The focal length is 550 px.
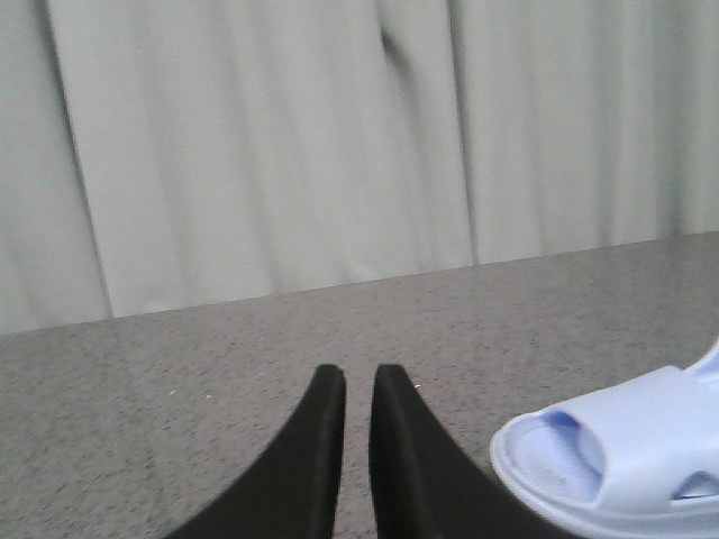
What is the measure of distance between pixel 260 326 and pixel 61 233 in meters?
0.236

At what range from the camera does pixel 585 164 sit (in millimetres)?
715

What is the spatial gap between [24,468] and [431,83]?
1.720 feet

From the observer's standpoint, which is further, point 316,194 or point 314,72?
point 316,194

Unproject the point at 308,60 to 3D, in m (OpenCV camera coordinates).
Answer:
(-0.057, -0.206, 0.611)

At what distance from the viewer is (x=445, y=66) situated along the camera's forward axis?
2.069 feet

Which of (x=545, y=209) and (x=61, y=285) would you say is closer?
(x=61, y=285)

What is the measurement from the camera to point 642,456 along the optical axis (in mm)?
280

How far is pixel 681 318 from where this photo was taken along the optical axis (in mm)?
514

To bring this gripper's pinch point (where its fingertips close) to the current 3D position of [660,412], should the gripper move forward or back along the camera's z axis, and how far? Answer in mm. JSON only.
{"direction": "forward", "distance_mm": 191}

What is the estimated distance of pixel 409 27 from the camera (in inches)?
24.39

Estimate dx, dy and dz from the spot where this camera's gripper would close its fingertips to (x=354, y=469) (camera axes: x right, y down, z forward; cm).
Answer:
(-0.3, 10.8, 23.6)

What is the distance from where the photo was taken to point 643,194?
0.722m

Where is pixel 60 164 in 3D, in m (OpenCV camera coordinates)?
(-0.310, -0.085, 0.577)

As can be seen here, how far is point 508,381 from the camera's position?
435 millimetres

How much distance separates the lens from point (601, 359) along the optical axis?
0.454 m

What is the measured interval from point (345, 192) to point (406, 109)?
0.120m

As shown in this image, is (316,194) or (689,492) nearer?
(689,492)

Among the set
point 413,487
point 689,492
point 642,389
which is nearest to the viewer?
point 413,487

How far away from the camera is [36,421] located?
0.440 metres

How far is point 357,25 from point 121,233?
340 mm

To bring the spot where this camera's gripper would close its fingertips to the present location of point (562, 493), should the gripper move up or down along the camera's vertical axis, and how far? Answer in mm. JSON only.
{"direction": "down", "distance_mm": 90}

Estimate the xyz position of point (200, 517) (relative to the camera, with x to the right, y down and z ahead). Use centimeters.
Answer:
(-1.8, 3.1, 6.4)

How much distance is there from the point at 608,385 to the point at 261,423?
260 mm

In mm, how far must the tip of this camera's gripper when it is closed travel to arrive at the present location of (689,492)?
248

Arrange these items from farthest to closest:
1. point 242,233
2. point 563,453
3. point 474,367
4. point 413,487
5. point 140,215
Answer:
1. point 242,233
2. point 140,215
3. point 474,367
4. point 563,453
5. point 413,487

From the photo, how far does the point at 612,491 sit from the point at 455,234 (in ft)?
1.441
